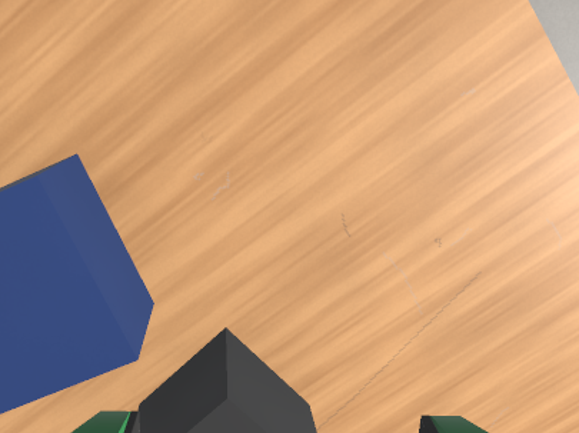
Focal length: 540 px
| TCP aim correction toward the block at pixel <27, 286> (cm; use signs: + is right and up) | [-7, +3] |
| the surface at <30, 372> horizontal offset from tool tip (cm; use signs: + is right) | -7 |
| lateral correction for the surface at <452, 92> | right |
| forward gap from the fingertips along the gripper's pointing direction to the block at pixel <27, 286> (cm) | 2 |
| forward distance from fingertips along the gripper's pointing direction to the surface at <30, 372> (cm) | 2 |
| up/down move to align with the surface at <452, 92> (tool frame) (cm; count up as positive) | +8 |
